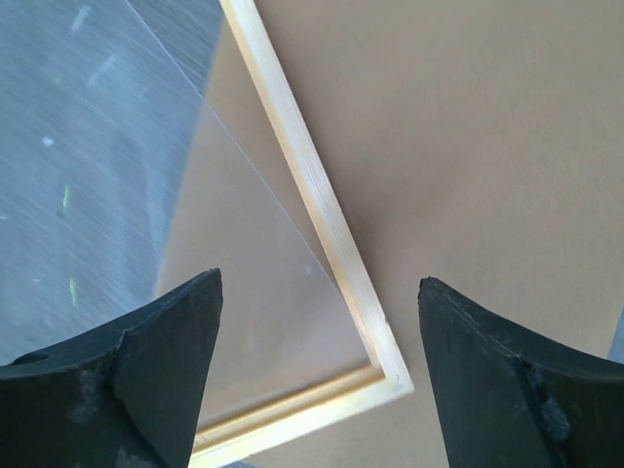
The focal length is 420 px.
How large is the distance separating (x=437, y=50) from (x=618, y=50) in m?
0.117

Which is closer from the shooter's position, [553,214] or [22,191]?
[553,214]

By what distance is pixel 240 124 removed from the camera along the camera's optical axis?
0.282m

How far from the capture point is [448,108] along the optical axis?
0.272 m

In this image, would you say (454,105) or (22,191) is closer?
(454,105)

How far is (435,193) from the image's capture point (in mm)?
275

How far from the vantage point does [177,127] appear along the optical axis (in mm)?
289

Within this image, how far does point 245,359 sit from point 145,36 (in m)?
0.229

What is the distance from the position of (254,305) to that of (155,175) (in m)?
0.112

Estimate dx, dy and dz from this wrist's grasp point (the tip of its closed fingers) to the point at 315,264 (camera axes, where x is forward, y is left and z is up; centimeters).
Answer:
(13.2, -0.1, -0.3)

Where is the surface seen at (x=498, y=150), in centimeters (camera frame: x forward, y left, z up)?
(27.1, -12.2, 5.4)

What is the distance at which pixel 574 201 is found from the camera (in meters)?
0.269

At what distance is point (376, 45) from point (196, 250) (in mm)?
181

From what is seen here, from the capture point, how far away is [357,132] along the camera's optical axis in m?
0.277

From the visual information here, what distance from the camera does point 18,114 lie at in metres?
0.298

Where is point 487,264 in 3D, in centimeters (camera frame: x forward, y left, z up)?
(27.4, -11.6, -2.0)

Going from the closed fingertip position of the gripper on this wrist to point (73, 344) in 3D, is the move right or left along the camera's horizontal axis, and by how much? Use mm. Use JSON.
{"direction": "left", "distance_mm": 50}

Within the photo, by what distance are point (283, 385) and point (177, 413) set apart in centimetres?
18.6

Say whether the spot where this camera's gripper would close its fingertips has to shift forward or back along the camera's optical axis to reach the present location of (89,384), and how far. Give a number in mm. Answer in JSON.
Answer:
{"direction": "back", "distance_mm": 81}

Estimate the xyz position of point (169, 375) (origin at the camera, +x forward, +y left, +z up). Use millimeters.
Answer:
(103, 35, -35)

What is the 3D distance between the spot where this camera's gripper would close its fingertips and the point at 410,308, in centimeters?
14.8

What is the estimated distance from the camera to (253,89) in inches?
11.08

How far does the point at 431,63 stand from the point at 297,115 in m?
0.094

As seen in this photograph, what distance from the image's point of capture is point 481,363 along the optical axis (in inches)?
3.49

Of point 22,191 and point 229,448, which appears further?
point 22,191
